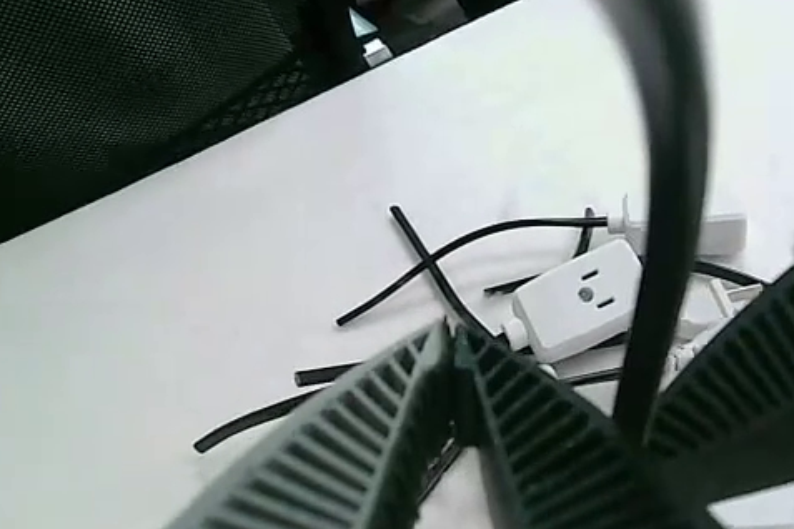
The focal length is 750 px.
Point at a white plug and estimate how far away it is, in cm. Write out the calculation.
Location: (578, 305)
Edges: (557, 268), (594, 345)
Size in pixels = √((594 - 557)² + (345 - 268)²) = 85 px
Real size ≈ 3.1 cm
Depth = focal length · real size / size in pixels = 750 · 3.1 / 85 = 27.4 cm
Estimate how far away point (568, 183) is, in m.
0.373
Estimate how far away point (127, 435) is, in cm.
31.0
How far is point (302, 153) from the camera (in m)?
0.451
